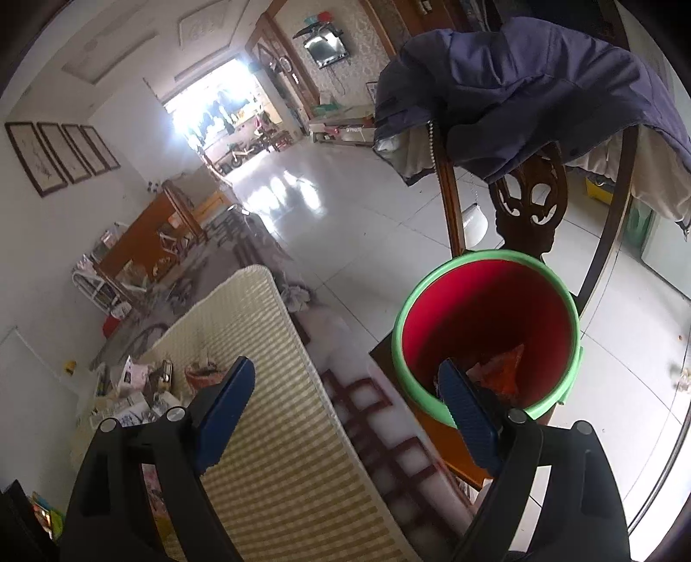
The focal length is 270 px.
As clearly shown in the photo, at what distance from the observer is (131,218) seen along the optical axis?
1.79 m

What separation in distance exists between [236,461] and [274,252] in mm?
339

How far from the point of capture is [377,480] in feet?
0.52

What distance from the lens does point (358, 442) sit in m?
0.19

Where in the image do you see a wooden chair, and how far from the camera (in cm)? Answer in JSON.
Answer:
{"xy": [531, 202], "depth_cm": 37.5}

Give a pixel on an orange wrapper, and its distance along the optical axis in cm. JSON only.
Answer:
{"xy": [503, 371], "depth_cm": 39.4}

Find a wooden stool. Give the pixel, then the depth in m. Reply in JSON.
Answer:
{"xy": [449, 445], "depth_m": 0.399}

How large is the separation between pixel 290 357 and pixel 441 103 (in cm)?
46.2

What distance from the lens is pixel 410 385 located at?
266 mm

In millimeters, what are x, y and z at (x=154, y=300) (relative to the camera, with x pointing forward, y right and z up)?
(602, -532, -25)

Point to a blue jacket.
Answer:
[539, 87]

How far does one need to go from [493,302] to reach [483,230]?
309mm

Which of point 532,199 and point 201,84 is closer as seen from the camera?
point 532,199

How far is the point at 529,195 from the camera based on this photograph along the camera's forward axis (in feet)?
1.20

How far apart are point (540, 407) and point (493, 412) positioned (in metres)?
0.21

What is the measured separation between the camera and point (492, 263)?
33.9 cm

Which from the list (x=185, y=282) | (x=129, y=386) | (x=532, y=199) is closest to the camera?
(x=129, y=386)

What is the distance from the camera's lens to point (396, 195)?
1.78 metres

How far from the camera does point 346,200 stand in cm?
202.7

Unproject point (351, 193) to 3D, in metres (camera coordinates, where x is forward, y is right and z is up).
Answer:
(2.078, 0.050, 0.805)

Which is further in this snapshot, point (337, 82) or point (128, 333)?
point (337, 82)
